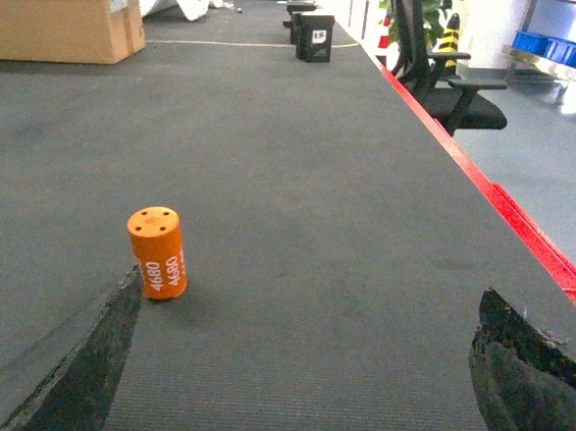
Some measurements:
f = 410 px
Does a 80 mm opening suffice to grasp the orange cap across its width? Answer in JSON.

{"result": true}

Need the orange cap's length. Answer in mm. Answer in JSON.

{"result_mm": 86}

